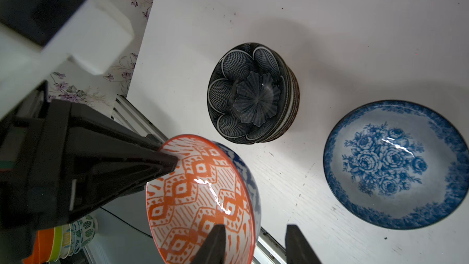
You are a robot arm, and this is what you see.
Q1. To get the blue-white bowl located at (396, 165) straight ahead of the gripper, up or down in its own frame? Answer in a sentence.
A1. In the end effector's frame, the vertical direction toward the blue-white bowl located at (396, 165) is down.

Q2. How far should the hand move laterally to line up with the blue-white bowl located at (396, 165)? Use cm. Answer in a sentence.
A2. The side offset from the fingertips to the blue-white bowl located at (396, 165) works out to 17.4 cm right.

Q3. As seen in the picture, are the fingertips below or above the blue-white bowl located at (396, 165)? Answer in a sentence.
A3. The fingertips appear below the blue-white bowl located at (396, 165) in the picture.

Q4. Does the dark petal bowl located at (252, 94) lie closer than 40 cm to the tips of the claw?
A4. Yes

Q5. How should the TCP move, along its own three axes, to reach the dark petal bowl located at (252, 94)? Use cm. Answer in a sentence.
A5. The hand-frame displacement from the fingertips to the dark petal bowl located at (252, 94) is 0.1 cm left, 2.0 cm up and 19.2 cm forward.

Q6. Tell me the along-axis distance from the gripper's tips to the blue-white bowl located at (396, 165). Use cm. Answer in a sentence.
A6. Depth-wise, along the approach, the blue-white bowl located at (396, 165) lies in front of the fingers by 11.4 cm.

